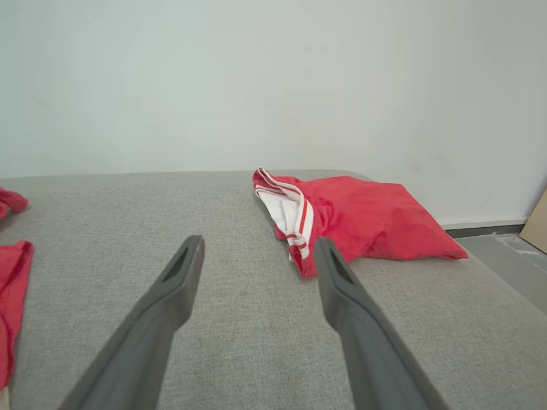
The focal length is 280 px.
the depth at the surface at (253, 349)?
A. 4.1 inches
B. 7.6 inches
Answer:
B
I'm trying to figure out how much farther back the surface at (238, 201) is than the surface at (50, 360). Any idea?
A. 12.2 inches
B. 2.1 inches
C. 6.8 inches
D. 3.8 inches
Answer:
C
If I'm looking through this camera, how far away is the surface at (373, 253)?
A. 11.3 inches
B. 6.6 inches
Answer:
A
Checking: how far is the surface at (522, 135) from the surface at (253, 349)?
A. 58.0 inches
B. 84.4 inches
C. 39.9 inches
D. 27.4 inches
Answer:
C
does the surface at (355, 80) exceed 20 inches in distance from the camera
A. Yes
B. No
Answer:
A
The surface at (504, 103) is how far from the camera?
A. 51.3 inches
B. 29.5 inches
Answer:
B
